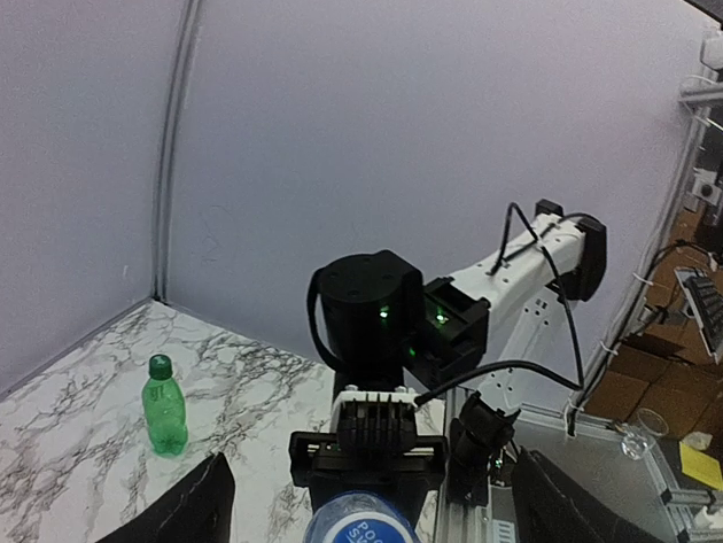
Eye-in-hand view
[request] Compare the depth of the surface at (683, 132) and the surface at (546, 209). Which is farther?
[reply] surface at (683, 132)
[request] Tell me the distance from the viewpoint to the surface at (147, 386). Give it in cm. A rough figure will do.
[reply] 44
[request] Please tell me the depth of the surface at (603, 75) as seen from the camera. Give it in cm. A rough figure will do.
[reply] 53
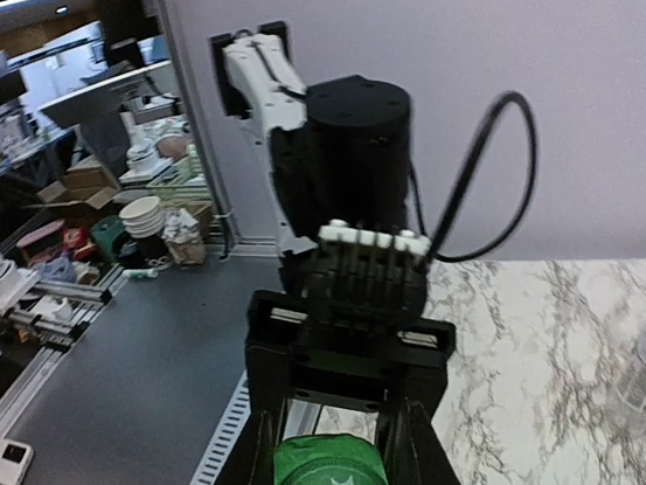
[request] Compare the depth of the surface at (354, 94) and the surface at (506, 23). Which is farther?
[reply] surface at (506, 23)
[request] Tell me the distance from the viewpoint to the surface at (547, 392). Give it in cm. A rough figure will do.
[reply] 44
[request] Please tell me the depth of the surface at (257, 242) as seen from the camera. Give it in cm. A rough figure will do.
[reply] 84
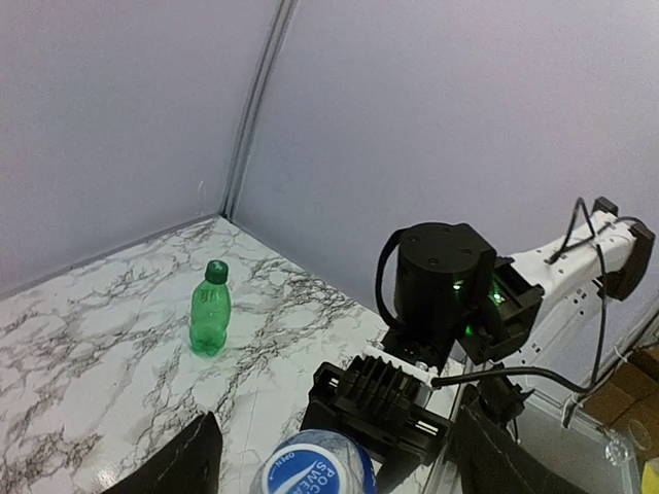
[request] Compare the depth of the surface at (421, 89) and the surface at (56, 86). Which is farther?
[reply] surface at (421, 89)
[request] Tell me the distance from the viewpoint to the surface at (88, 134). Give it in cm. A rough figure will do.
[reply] 46
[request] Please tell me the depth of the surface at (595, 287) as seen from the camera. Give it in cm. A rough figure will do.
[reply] 37
